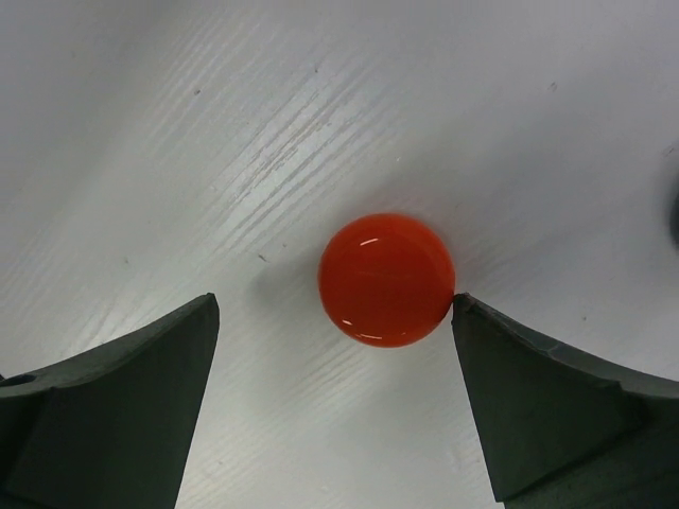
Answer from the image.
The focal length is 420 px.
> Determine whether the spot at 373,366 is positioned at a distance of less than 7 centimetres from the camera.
no
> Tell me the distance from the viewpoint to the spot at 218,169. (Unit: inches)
approximately 6.4 inches
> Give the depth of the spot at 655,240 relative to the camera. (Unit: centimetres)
approximately 14.2 centimetres
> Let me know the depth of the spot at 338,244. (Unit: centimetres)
approximately 14.7 centimetres
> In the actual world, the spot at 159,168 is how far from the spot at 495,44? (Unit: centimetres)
approximately 13.3 centimetres
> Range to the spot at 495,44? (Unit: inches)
approximately 5.4 inches
